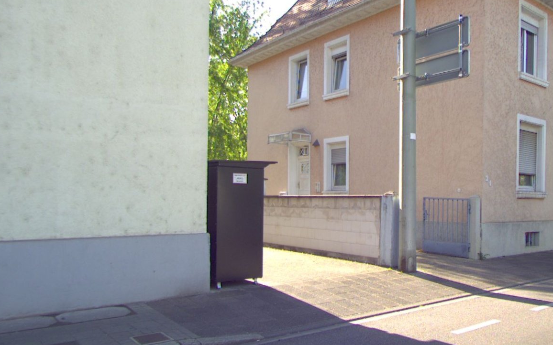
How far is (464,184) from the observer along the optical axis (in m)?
12.1

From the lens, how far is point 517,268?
10015 mm

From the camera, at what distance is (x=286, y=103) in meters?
19.0

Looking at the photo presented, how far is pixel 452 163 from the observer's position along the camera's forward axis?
1245 centimetres

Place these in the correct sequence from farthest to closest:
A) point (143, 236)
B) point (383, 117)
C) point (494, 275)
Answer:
1. point (383, 117)
2. point (494, 275)
3. point (143, 236)

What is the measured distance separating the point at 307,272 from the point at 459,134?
20.2ft

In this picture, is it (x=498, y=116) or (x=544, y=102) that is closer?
(x=498, y=116)

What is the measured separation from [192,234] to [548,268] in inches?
321

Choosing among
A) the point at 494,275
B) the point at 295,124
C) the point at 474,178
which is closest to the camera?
the point at 494,275

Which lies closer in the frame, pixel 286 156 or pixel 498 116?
pixel 498 116

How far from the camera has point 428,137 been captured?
1316 cm

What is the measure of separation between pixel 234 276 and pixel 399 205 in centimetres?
398

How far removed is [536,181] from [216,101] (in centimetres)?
2077

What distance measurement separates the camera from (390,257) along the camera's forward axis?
9.63 metres

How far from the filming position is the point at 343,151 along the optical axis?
53.7 ft

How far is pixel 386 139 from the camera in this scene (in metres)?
14.5

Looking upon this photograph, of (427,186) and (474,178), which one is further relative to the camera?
(427,186)

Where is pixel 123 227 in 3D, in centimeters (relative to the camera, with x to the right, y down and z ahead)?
(-206, 73, 666)

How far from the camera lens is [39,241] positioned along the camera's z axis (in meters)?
6.06

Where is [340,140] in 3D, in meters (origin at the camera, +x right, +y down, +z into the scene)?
(2.25, -1.08, 16.36)

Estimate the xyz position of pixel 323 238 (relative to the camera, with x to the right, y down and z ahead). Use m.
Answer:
(1.16, 1.56, 11.50)

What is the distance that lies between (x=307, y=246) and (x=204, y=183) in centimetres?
527

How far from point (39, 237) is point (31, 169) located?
799 mm
